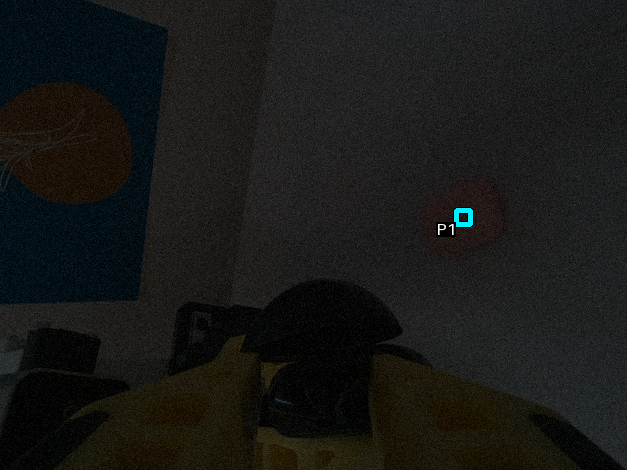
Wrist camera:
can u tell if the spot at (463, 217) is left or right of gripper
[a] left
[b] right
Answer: [b] right
